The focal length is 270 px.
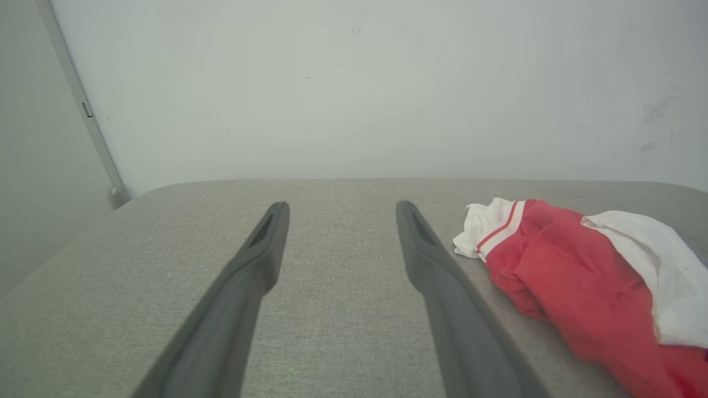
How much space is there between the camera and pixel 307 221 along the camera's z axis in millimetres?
366

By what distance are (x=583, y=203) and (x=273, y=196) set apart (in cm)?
49.1

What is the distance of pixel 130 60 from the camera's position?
0.600 metres

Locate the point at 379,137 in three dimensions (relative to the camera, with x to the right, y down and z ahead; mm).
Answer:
(65, -131, 667)

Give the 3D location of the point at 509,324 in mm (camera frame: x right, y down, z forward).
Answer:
(136, 116, 229)

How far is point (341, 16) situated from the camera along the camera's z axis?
555 millimetres

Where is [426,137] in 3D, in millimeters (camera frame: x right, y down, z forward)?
(182, -131, 664)

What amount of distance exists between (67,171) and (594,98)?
125.2 cm

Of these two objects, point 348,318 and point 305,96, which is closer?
point 348,318

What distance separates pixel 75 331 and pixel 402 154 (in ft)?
2.073

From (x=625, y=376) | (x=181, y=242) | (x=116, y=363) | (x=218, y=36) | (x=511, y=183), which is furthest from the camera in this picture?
(x=218, y=36)

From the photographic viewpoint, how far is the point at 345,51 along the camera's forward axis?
1.913 feet

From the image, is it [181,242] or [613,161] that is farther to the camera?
[613,161]

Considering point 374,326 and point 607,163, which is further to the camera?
point 607,163

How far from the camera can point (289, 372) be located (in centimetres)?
20.0

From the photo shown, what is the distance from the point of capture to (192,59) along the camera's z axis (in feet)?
1.961

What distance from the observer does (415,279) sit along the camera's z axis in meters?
0.086

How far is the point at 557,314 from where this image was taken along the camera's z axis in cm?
19.5

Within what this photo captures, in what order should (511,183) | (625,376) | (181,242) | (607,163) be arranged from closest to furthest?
(625,376) → (181,242) → (511,183) → (607,163)

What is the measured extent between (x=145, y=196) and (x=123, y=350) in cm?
33.1

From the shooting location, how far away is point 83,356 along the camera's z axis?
207mm

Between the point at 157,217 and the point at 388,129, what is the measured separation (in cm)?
49.7

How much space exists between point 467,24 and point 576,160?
453mm
